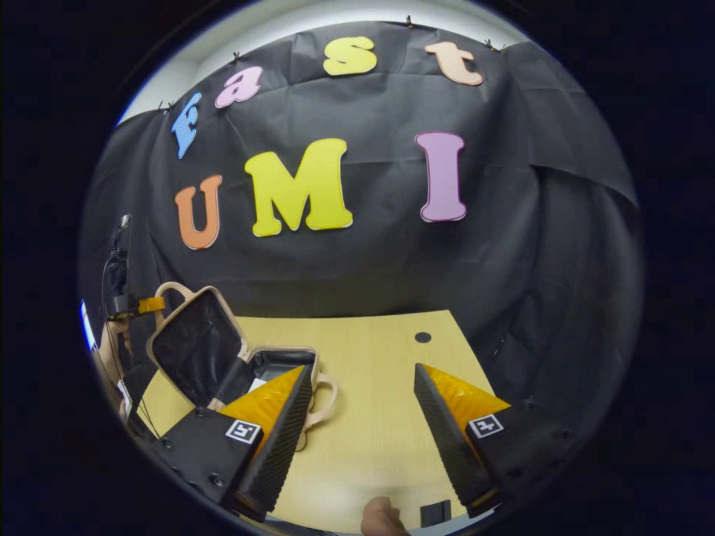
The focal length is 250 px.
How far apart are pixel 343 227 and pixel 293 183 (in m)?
0.230

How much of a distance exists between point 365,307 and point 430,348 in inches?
11.50

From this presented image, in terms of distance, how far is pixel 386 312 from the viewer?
0.874 metres

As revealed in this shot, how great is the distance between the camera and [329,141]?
0.664 metres

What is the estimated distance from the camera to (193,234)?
0.856 meters

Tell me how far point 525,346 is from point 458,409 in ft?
3.552

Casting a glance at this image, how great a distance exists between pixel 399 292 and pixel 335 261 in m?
0.250

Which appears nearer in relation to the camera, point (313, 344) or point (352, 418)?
point (352, 418)

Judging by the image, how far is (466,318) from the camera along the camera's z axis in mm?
872

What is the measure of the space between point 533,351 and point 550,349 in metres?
0.099

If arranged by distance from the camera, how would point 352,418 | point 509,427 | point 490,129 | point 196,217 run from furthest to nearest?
1. point 196,217
2. point 490,129
3. point 352,418
4. point 509,427

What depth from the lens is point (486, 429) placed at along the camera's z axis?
0.063m

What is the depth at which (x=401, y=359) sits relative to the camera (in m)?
0.652

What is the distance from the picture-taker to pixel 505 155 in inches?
26.33

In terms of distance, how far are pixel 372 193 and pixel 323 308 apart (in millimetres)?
489

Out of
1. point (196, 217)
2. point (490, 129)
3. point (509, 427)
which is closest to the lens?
point (509, 427)

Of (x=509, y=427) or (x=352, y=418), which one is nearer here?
(x=509, y=427)

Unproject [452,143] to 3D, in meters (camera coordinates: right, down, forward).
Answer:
(0.291, -0.448, 0.634)

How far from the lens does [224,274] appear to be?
891mm

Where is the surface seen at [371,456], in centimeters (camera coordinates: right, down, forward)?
(2.9, 43.7, 35.9)

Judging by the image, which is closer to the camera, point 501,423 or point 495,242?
point 501,423

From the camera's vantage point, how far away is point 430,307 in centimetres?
85.7

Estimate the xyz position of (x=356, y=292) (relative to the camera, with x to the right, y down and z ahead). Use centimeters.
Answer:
(-0.3, 9.3, 84.6)
